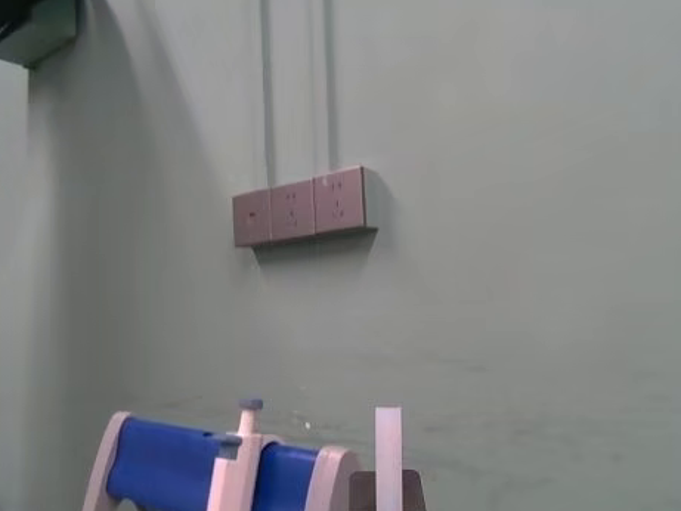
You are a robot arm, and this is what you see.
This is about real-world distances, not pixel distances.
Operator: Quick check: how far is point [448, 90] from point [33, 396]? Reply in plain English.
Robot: The 3D distance between point [448, 90] and point [33, 396] comes to 48.1 in.
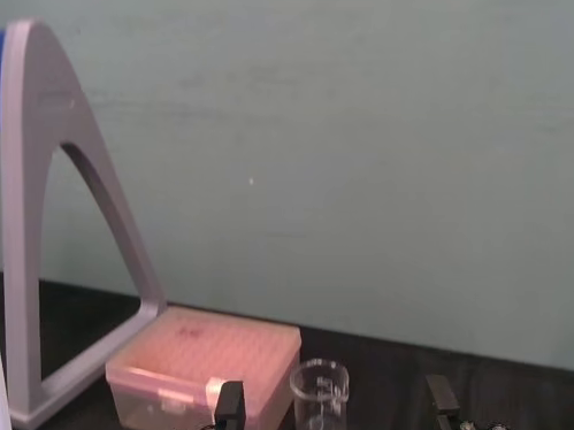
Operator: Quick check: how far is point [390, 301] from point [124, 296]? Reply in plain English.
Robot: The 3D distance between point [390, 301] and point [124, 296] comes to 15.7 in.
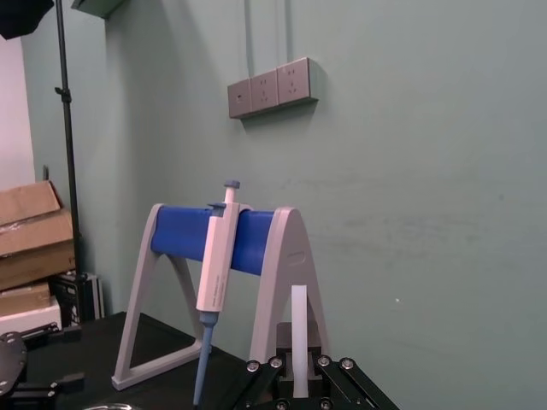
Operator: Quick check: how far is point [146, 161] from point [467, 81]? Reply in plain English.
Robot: The 3D distance between point [146, 161] and point [467, 81] comes to 41.9 in.
